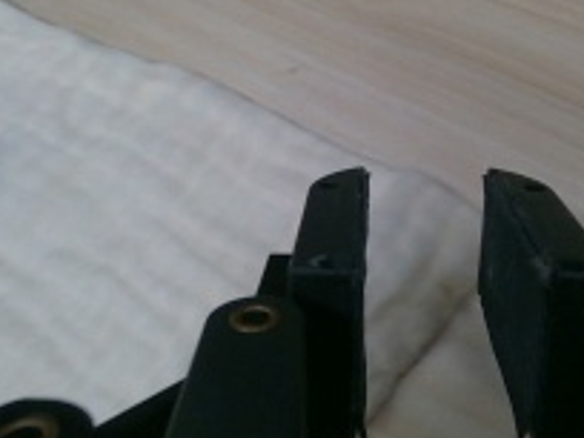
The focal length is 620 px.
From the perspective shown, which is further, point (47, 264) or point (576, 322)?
point (47, 264)

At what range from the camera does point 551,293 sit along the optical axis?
70mm

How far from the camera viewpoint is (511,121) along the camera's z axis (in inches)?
5.82

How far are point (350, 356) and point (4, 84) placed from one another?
0.153m

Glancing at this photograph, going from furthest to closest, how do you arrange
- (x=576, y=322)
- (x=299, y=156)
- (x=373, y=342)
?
(x=299, y=156), (x=373, y=342), (x=576, y=322)

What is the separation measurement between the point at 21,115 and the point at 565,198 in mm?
146

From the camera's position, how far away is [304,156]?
0.513 feet

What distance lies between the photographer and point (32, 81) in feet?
0.607

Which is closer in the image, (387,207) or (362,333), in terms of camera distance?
(362,333)

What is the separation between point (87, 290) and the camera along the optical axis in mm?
155

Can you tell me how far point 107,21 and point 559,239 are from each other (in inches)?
6.15

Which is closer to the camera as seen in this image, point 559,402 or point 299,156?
point 559,402

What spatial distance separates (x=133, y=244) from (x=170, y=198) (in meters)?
0.014

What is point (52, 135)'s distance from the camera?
176 millimetres

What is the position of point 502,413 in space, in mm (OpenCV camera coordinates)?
(42, 39, 123)

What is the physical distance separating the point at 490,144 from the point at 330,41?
5.4 cm

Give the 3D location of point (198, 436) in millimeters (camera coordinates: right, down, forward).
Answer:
(-8, 19, 57)

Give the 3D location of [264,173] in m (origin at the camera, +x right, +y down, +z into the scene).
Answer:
(-0.006, -0.012, 0.157)

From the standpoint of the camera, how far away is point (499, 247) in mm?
90

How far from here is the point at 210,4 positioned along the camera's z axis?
18.4 centimetres

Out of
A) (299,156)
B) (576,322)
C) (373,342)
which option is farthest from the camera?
(299,156)

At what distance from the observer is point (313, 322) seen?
0.250 feet

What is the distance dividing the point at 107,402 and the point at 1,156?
0.250 ft
